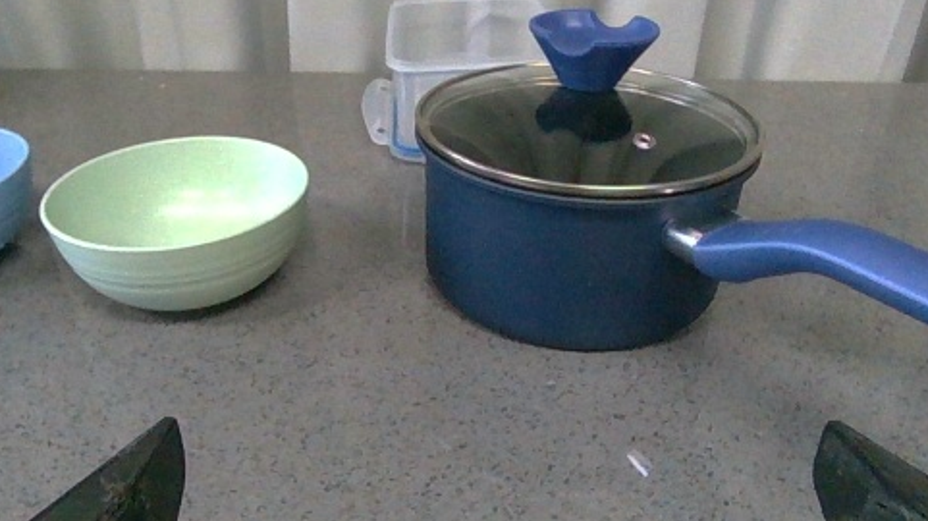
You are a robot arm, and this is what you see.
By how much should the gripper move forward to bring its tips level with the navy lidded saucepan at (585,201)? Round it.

about 22 cm

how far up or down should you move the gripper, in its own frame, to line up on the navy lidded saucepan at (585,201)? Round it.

7 cm down

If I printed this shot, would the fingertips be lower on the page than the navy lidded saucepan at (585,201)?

yes

